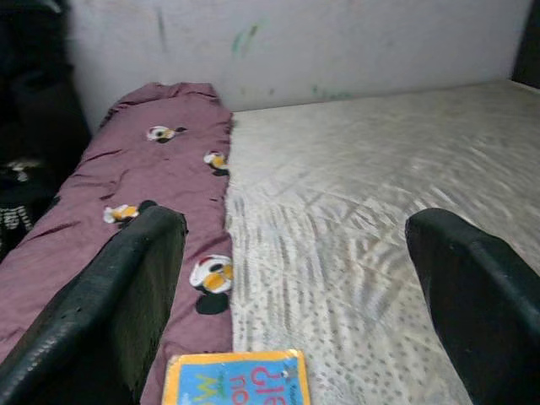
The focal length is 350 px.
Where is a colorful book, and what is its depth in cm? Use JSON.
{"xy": [237, 380], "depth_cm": 43.9}
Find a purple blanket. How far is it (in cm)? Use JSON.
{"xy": [127, 186], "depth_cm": 89.0}
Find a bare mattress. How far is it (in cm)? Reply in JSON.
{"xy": [380, 194], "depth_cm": 79.8}
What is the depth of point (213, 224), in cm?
71.4
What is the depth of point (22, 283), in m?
0.634
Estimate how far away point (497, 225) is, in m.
0.668
